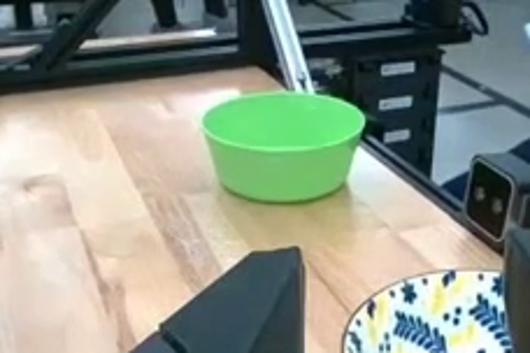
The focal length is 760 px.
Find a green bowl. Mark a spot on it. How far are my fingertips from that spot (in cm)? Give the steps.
Where the fingertips would meet: pixel (397, 257), depth: about 11.0 cm
Green bowl: pixel (312, 119), depth: about 59.0 cm
Forward = object depth - fingertip depth = 59.0 - 11.0 = 48.0 cm
Right of the fingertips: about -2.2 cm
Down from the fingertips: about -2.4 cm
Straight-line distance = sqrt(forward^2 + right^2 + down^2) = sqrt(48.0^2 + (-2.2)^2 + (-2.4)^2) = 48.1 cm
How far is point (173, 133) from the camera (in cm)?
64.2
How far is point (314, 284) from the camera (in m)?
0.43
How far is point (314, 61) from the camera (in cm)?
86.5
